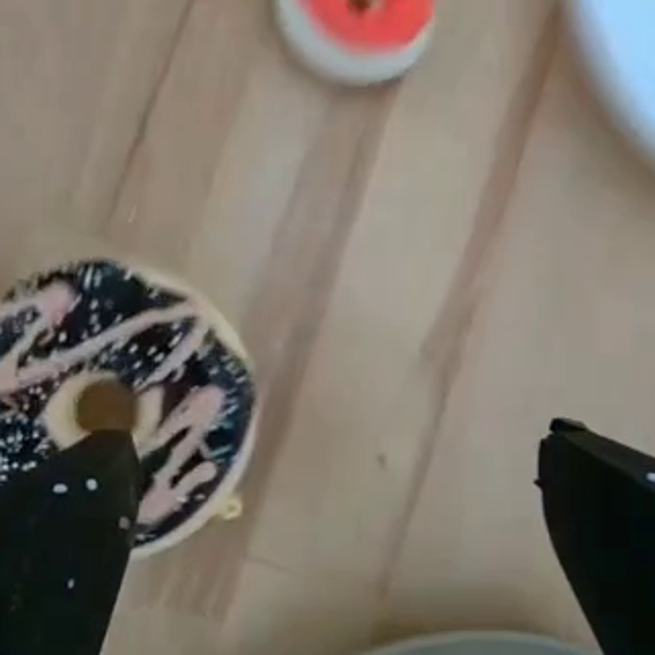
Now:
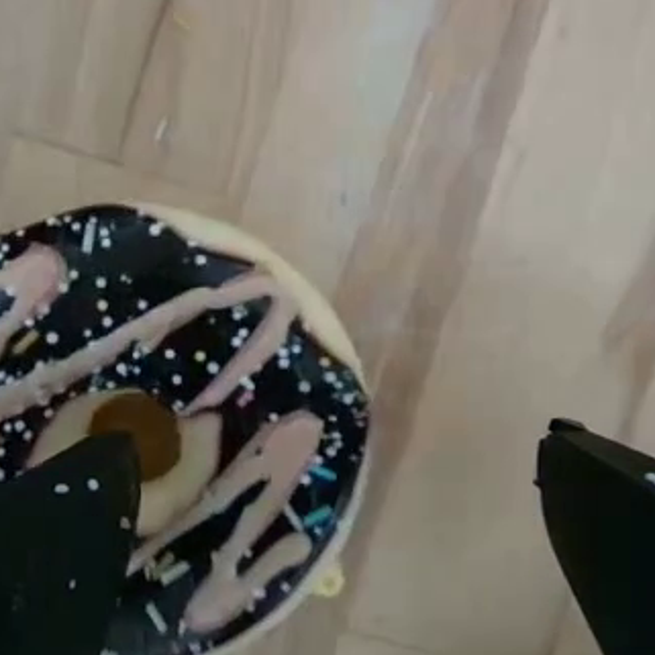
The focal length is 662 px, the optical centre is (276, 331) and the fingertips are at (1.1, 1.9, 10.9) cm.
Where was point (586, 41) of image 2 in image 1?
[403, 175]
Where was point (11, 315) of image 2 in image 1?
[38, 322]
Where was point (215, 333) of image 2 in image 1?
[161, 337]
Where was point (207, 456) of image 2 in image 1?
[153, 413]
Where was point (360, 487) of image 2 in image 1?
[249, 436]
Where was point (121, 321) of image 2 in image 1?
[105, 328]
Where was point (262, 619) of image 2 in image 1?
[188, 518]
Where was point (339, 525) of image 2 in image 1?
[236, 459]
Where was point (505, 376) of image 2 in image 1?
[354, 381]
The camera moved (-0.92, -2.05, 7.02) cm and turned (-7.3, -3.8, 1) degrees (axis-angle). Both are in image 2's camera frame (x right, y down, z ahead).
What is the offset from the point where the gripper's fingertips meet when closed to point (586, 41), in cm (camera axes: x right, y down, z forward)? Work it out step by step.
In image 1: (403, 175)
Lens distortion: small
With the camera's turn undone = (403, 175) rotated by (7.3, 3.8, -1) degrees = (452, 77)
Shift in x = 452 - 586 = -134 px
Pixels from centre = 452 - 276 = 176 px
Depth = (focal length · move right - pixels from centre · move ahead) / shift = (662 · (-0.92) - 176 · 7.02) / (-134) = (-609.04 - 1235.52) / (-134) = -1844.56 / (-134) = 13.8 cm
Right of the camera = (x - centre x) · depth / focal length = (586 - 276) · 13.8 / 662 = 6.5 cm
Down from the camera = (y - centre y) · depth / focal length = (41 - 331) · 13.8 / 662 = -6.0 cm
Offset = (right, down, depth) - fingertips = (6.5, -6.0, 13.8) - (1.1, 1.9, 10.9) = (5.4, -7.9, 2.9) cm
Would closing now pinch that exact spot? no
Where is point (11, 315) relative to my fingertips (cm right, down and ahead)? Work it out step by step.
In image 1: (38, 322)
Lens distortion: small
With the camera's turn undone = (38, 322) rotated by (7.3, 3.8, -1) degrees = (84, 242)
Shift in x = 84 - 11 = 73 px
Pixels from centre = 84 - 276 = -192 px
Depth = (focal length · move right - pixels from centre · move ahead) / shift = (662 · (-0.92) - (-192) · 7.02) / 73 = (-609.04 - (-1347.84)) / 73 = 738.8 / 73 = 10.1 cm
Right of the camera = (x - centre x) · depth / focal length = (11 - 276) · 10.1 / 662 = -4.0 cm
Down from the camera = (y - centre y) · depth / focal length = (315 - 331) · 10.1 / 662 = -0.2 cm
Offset = (right, down, depth) - fingertips = (-4.0, -0.2, 10.1) - (1.1, 1.9, 10.9) = (-5.1, -2.1, -0.8) cm
Would closing now pinch that exact spot? no
